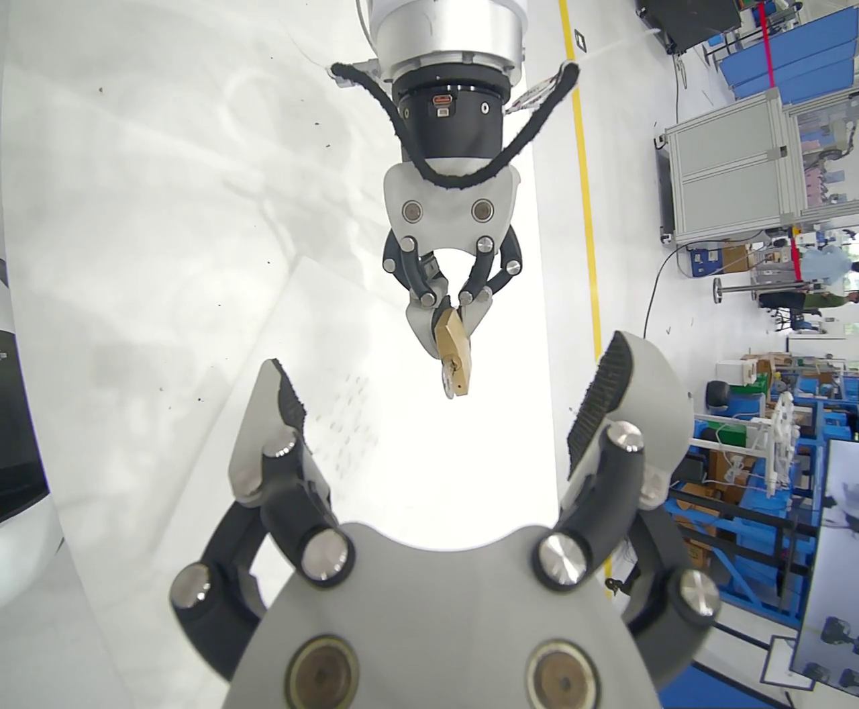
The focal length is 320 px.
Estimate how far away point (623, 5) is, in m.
2.564
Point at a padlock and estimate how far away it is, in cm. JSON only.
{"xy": [458, 353], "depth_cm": 17.7}
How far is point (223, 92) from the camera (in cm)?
27.4
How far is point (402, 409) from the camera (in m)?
0.380
